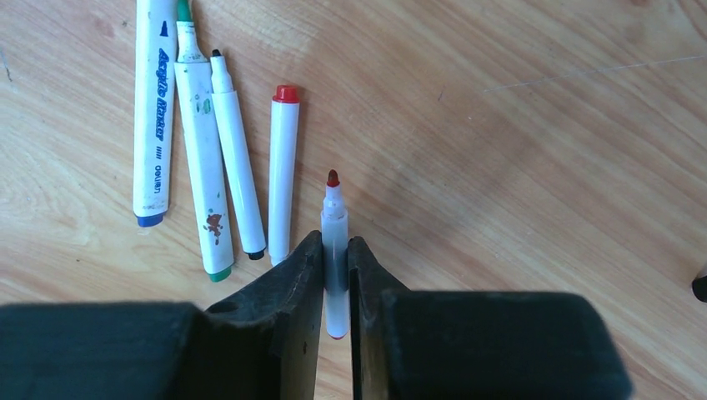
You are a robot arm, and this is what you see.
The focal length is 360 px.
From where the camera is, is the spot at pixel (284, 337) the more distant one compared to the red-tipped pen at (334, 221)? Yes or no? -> No.
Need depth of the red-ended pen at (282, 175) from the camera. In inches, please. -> 5.5
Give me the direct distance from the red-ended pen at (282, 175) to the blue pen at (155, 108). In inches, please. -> 2.0
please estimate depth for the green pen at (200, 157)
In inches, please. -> 5.3
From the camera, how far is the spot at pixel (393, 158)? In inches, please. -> 5.6
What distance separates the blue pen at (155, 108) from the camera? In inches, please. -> 5.1
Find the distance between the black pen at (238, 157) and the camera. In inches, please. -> 5.4
